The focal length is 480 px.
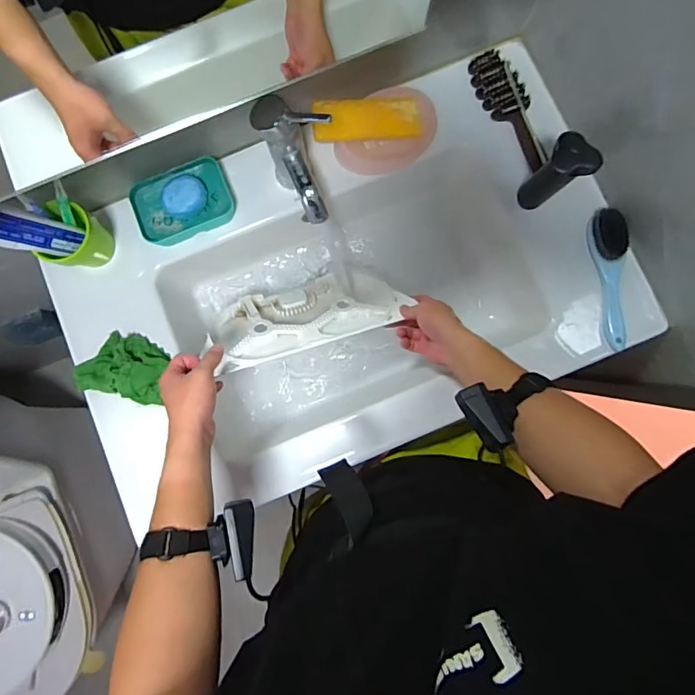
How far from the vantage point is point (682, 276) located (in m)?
0.618

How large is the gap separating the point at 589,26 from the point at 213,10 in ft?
1.744

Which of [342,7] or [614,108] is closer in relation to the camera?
[614,108]

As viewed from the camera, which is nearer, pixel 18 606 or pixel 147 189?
pixel 147 189

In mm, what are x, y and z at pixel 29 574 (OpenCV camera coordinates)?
(-619, 434, 963)

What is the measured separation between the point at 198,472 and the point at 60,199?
37.8cm

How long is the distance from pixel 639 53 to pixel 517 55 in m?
0.207

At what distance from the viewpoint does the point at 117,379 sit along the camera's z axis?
0.635m

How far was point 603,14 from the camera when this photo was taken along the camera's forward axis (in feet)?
1.687

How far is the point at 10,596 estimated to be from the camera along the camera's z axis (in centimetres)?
95.9

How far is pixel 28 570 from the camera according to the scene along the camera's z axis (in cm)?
96.5

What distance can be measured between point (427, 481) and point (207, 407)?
247 mm

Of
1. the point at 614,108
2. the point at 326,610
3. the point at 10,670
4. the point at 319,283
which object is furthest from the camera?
the point at 10,670

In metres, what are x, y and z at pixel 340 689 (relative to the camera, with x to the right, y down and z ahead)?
(-0.005, 0.194, 0.299)

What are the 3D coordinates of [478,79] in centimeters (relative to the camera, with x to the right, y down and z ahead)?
(19.0, -39.3, 66.7)

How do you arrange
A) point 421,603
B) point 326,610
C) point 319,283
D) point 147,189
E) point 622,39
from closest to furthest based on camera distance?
point 421,603
point 326,610
point 622,39
point 147,189
point 319,283

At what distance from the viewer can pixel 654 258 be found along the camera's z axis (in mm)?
646

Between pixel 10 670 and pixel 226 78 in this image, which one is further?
pixel 10 670

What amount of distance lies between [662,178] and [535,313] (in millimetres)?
232

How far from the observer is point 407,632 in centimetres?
32.0

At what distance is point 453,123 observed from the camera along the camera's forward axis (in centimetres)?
70.2

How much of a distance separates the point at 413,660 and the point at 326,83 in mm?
668

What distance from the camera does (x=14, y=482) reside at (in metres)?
1.064
